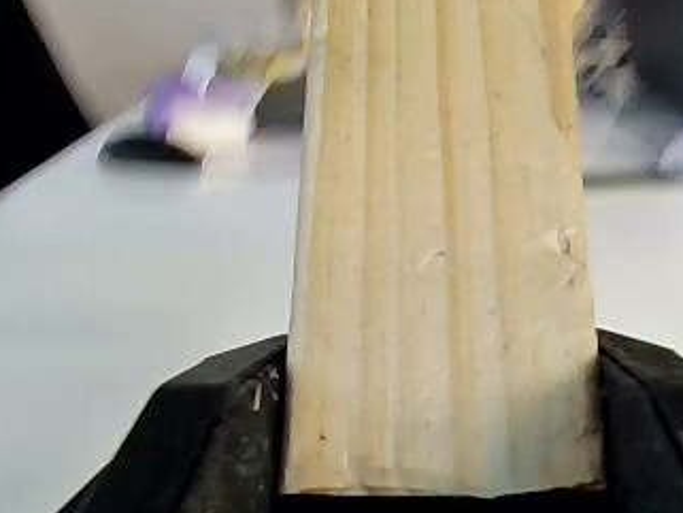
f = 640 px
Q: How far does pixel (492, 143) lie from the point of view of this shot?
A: Somewhere near 97 millimetres.
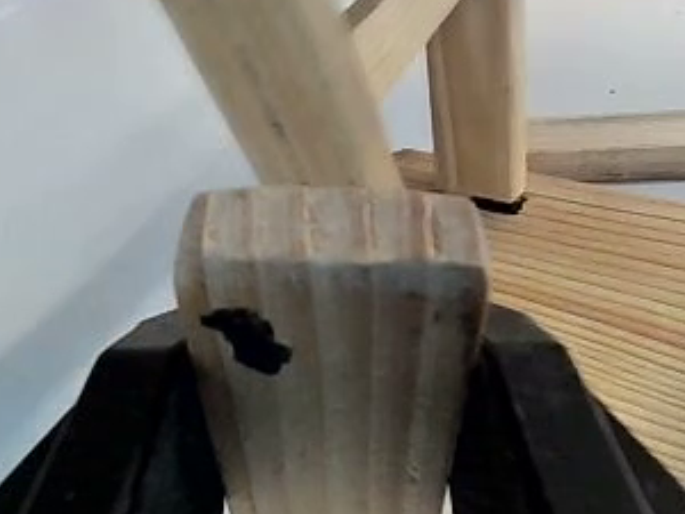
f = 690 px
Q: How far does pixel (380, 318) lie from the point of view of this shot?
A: Somewhere near 69 millimetres.
